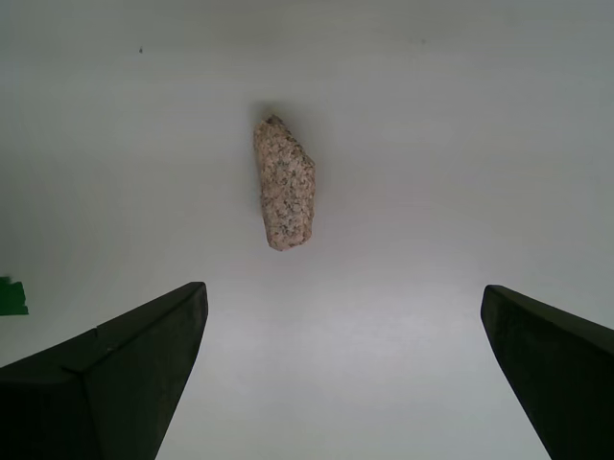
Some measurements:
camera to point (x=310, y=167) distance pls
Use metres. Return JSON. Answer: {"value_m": 0.183}
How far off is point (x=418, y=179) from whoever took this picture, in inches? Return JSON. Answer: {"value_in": 8.8}
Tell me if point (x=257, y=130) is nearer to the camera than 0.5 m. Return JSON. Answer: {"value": true}
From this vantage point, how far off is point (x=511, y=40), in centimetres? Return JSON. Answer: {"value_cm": 20.6}
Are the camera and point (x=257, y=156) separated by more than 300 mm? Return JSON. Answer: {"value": false}
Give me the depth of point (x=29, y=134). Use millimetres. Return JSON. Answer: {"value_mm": 205}
